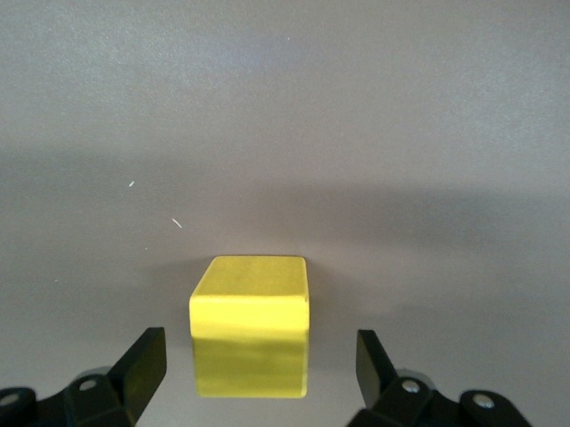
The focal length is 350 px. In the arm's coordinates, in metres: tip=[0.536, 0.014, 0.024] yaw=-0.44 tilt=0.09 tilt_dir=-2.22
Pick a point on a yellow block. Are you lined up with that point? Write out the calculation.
Yellow block: at (250, 332)
Going straight down, the gripper lands at: (264, 340)
Error right in the picture ~ -0.004 m
Error up in the picture ~ 0.016 m
Picture right, in the arm's axes = (cos(yaw), sin(yaw)) = (cos(-0.44), sin(-0.44)) = (0.905, -0.426)
Picture up, in the arm's axes = (-sin(yaw), cos(yaw)) = (0.426, 0.905)
Move = error right * picture right + error up * picture up = -0.004 * (0.905, -0.426) + 0.016 * (0.426, 0.905) = (0.003, 0.016) m
Target = tip + move = (0.536, 0.014) + (0.003, 0.016) = (0.539, 0.030) m
Distance to move = sqrt(0.003**2 + 0.016**2) = 0.016 m
Lined up (within 0.02 m)? 0.016 < 0.02, so yes
